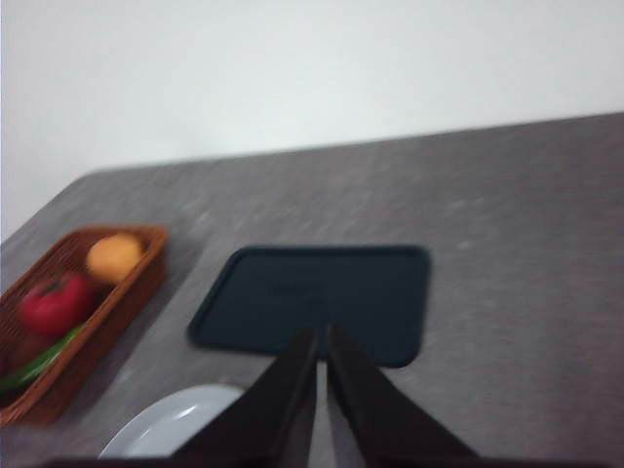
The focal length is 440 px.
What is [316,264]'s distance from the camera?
544 mm

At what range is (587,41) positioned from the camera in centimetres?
58.3

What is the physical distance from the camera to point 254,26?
69.5 centimetres

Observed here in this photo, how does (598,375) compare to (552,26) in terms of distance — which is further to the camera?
(552,26)

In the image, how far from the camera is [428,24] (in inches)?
24.61

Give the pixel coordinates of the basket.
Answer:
(117, 311)

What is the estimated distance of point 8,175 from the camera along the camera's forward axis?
1.105 metres

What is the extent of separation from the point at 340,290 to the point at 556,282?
219 millimetres

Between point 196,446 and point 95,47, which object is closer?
point 196,446

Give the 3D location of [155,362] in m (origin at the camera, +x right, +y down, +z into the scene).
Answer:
(-0.185, 0.146, 0.497)

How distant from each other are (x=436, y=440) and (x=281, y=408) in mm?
27

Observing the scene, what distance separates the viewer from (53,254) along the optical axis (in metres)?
0.630

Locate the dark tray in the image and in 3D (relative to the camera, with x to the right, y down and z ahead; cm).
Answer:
[323, 292], at (0.4, 6.9, 50.3)

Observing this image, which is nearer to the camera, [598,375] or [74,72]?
[598,375]

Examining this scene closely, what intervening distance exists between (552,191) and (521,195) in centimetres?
3.5

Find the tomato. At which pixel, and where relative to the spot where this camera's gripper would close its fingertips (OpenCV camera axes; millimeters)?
(58, 301), offset (-307, 51, 394)

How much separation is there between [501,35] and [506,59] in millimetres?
35

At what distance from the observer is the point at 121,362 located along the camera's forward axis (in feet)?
1.676

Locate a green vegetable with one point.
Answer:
(35, 367)

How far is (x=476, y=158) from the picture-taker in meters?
0.633

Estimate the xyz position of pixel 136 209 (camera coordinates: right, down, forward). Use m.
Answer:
(-0.329, -0.043, 0.793)
